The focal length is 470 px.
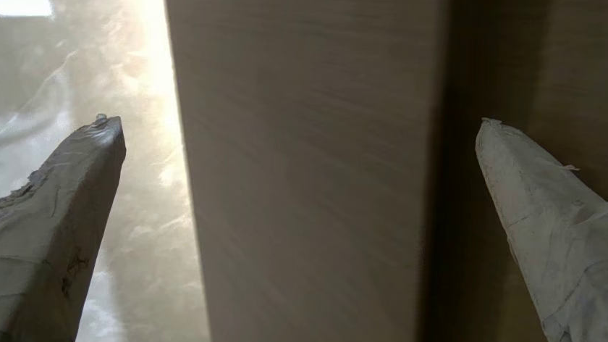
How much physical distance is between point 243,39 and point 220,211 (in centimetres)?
13.9

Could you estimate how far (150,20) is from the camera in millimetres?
554

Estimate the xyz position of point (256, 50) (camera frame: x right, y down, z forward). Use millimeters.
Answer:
(-25, -61, 236)

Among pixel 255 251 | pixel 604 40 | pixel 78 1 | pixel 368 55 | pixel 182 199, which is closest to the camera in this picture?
pixel 604 40

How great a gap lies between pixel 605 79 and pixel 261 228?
0.659 ft

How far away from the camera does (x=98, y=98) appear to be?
1.798 feet

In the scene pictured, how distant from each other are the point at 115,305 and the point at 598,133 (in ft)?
2.19

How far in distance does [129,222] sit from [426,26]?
56.3 centimetres

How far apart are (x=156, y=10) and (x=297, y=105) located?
41.9 cm

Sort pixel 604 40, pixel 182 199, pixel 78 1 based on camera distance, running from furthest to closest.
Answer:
pixel 182 199, pixel 78 1, pixel 604 40

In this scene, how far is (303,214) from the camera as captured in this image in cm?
23.2

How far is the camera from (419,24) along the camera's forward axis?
14.6 centimetres

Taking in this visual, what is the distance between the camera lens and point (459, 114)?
14.7cm

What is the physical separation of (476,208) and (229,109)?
0.17 metres

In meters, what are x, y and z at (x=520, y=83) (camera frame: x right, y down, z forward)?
(0.057, -0.023, 0.128)

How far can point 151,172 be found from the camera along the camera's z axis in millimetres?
618

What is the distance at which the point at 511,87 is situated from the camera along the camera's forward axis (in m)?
0.13

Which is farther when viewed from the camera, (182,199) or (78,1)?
(182,199)

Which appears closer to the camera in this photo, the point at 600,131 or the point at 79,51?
the point at 600,131

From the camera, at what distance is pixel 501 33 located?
0.423ft

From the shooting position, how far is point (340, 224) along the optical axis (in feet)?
0.68

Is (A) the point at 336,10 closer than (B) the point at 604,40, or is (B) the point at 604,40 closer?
(B) the point at 604,40

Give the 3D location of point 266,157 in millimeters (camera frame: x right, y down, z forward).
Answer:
(-21, -7, 254)
